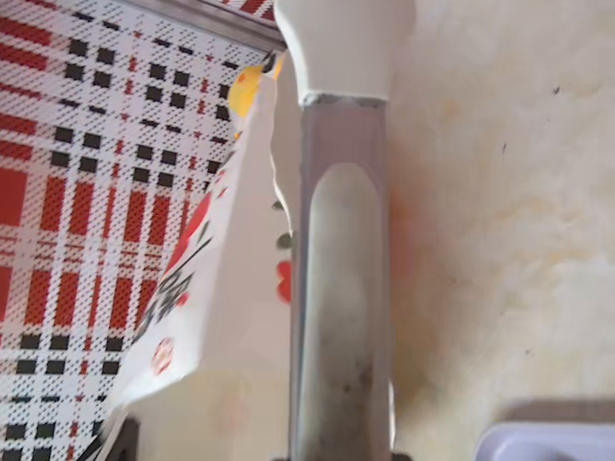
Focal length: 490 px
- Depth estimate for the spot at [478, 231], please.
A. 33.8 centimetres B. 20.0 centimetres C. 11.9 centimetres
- A.
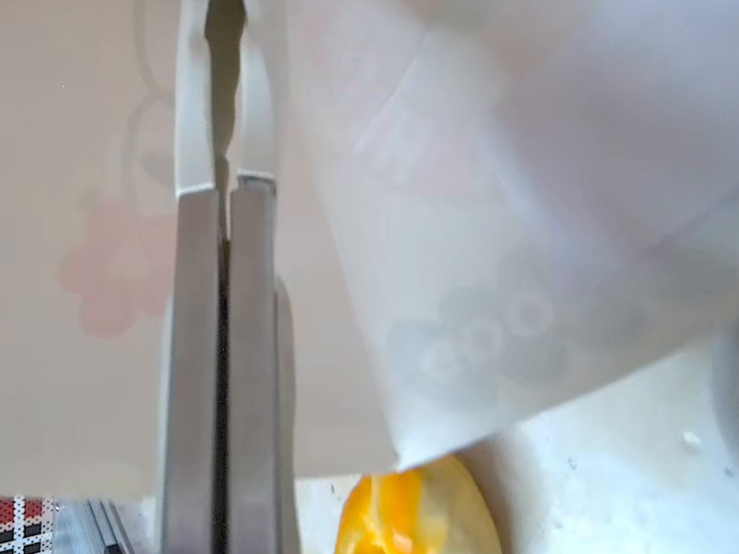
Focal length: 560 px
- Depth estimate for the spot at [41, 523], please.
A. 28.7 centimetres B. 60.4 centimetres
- B.
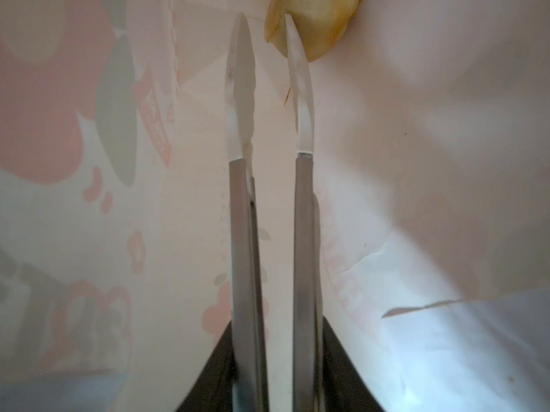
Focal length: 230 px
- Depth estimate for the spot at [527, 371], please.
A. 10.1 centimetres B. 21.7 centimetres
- A.
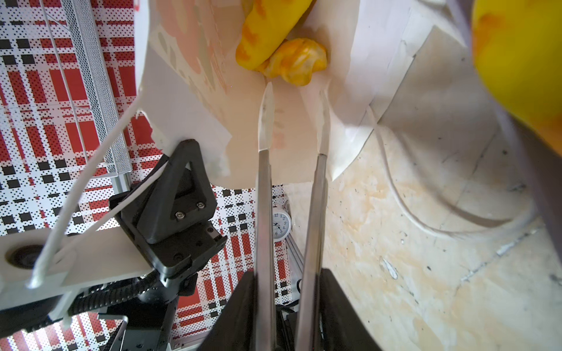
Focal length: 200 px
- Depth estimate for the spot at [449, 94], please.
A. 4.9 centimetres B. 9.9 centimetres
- B.
